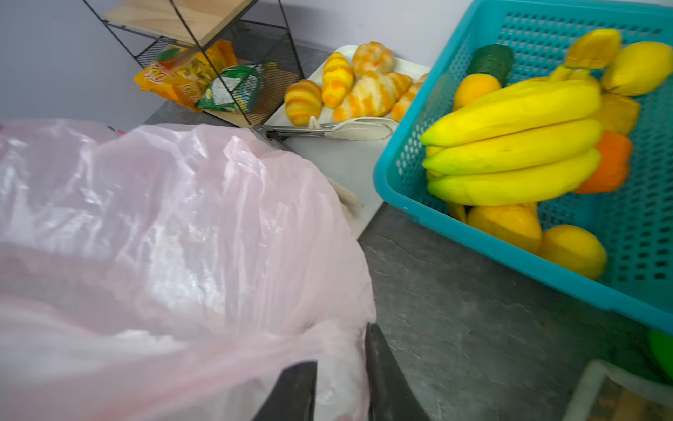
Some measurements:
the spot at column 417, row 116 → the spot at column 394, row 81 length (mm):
152
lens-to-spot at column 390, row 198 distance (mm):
231
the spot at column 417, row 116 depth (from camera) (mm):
275
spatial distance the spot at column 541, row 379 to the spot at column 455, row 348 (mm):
78
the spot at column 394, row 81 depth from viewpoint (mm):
394
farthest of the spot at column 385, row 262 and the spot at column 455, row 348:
spot at column 385, row 262
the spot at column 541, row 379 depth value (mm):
233
